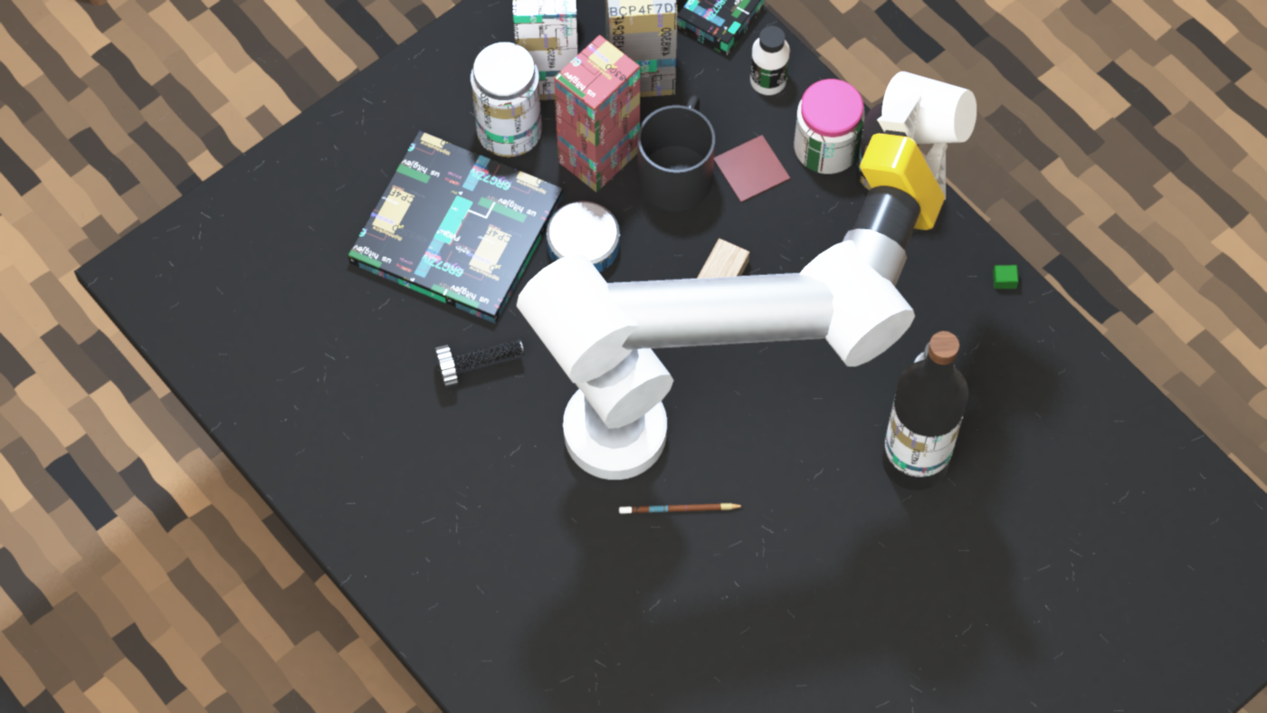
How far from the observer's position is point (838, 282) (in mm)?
2596

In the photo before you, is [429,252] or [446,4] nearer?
[429,252]

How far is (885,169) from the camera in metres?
2.631

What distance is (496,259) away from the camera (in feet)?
9.758

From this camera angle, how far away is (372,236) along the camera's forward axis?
2.987 metres

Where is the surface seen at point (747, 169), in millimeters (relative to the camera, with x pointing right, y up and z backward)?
(136, 224, -3047)

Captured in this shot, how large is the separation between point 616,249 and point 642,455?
271mm

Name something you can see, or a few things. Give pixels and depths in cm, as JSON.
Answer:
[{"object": "jar", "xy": [829, 126], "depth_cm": 296.2}, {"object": "block", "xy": [1005, 277], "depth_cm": 296.7}]

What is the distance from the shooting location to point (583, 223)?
298.0 cm

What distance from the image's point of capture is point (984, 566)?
9.294ft

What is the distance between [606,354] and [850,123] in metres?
0.555

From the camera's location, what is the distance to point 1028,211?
3.733 meters

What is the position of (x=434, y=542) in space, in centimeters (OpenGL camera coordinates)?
(-22.2, -20.8, -284.6)

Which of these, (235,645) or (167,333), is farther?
(235,645)

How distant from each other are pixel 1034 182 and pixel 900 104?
1.129 m

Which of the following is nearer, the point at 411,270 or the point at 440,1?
the point at 411,270

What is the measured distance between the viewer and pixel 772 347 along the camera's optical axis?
2949 millimetres

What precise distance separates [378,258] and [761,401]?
1.568 feet
